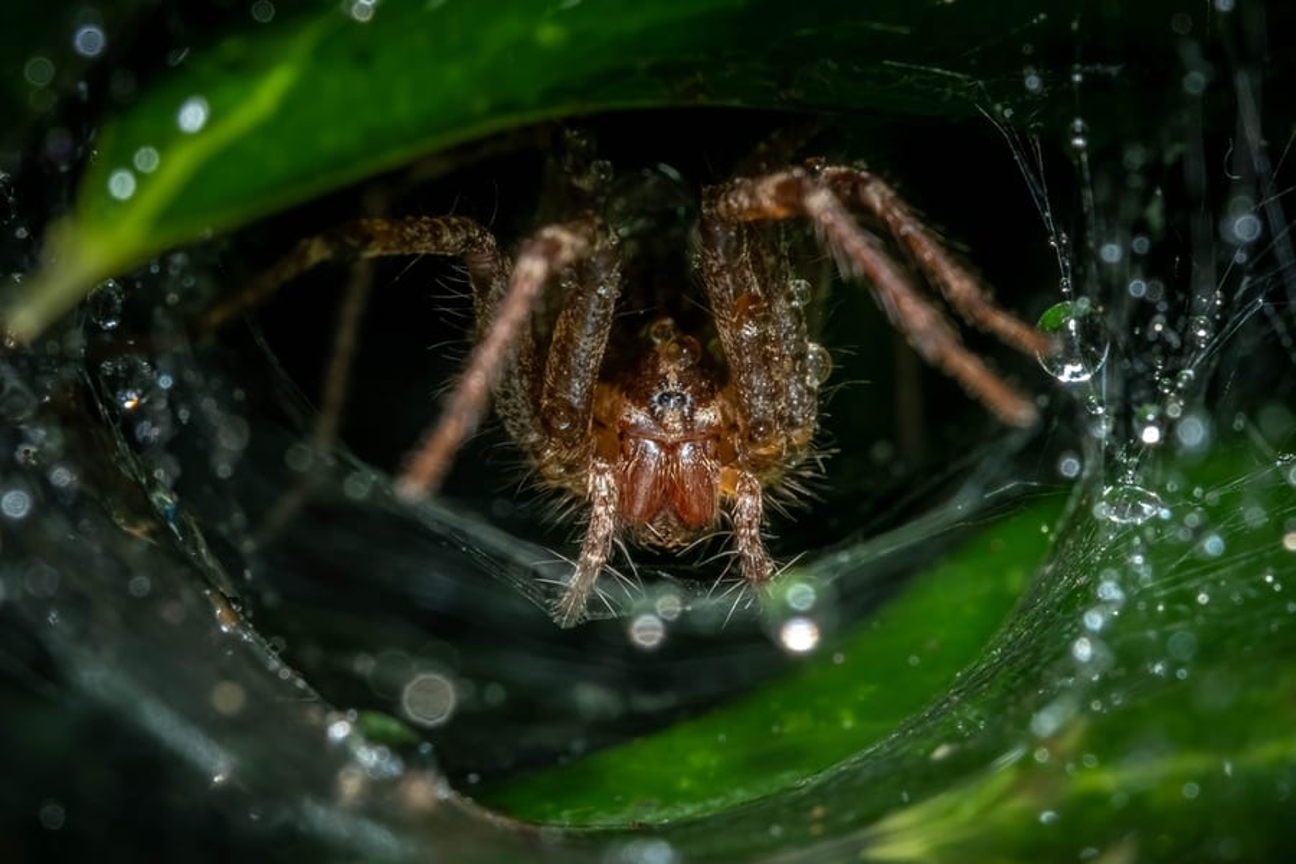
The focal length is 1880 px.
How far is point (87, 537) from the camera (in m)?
0.039
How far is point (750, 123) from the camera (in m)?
0.044
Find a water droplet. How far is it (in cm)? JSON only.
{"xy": [1073, 342], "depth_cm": 4.1}
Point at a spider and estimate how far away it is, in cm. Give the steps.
Position in the image: (664, 367)
Endpoints: (203, 327), (1038, 333)
Size in the image = √((1038 − 203)² + (333 − 327)²) = 835 px
Real size ≈ 1.9 cm
Depth = focal length × real size ÷ size in the image = 1880 × 1.9 ÷ 835 = 4.3 cm
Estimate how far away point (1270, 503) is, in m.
0.038
